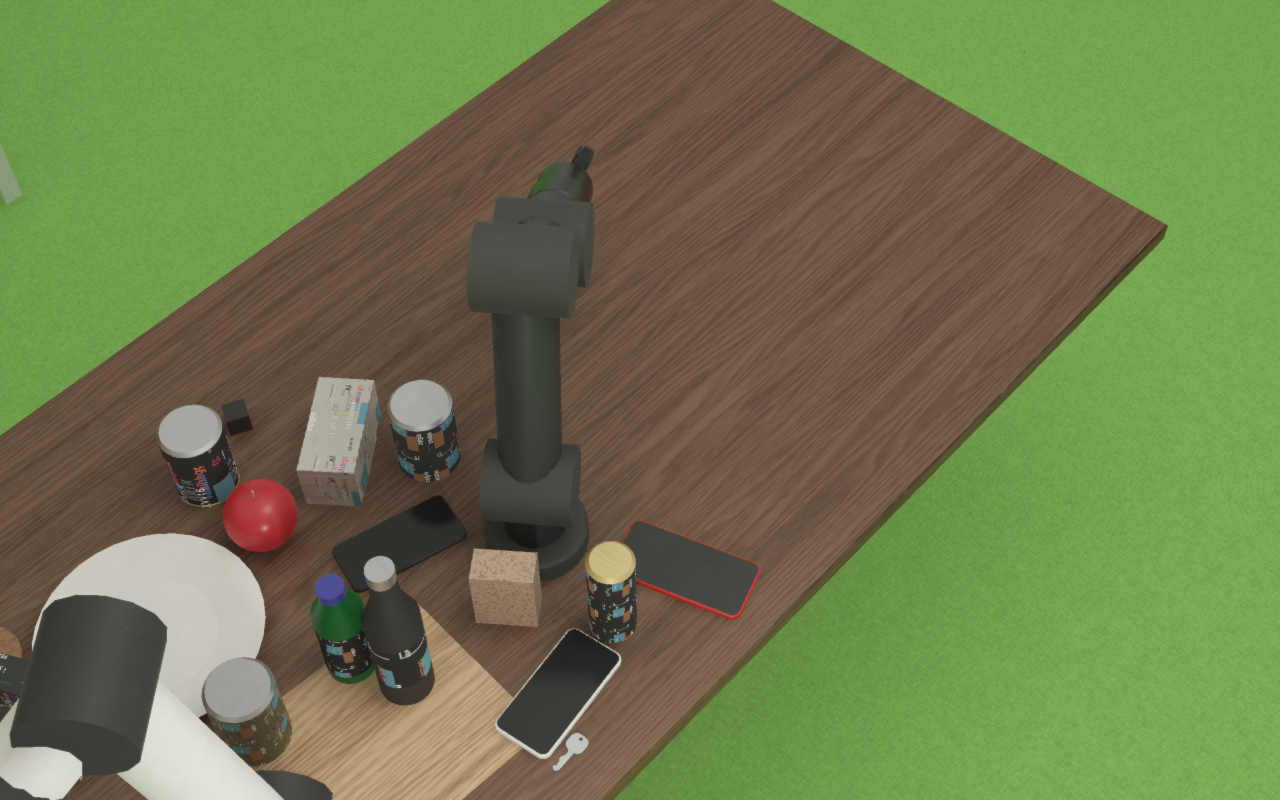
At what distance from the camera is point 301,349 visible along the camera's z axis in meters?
2.110

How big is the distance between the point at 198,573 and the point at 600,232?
0.690 m

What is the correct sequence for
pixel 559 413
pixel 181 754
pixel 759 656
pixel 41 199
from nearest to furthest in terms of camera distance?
pixel 181 754, pixel 559 413, pixel 759 656, pixel 41 199

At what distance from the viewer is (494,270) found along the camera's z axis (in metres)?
1.627

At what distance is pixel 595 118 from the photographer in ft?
7.729

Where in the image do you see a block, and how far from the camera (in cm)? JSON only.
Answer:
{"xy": [237, 417], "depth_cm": 201.2}

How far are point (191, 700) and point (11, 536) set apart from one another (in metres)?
0.327

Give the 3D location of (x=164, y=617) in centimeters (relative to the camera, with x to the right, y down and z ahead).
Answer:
(-52.9, 24.2, 187.6)

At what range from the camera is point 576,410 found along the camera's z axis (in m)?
2.049

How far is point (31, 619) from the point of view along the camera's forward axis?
6.169ft

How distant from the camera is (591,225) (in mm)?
1794

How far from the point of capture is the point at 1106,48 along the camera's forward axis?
3713mm

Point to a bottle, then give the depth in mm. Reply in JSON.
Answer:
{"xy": [341, 630], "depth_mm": 1740}

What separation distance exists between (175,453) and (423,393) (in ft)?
0.927

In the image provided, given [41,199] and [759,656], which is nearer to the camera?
[759,656]

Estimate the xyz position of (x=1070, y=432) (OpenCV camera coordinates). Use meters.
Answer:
(0.787, 0.059, 3.086)

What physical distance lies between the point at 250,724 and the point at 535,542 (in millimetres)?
371

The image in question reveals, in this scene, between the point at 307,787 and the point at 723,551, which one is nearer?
the point at 307,787

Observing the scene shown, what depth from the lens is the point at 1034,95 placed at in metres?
3.625
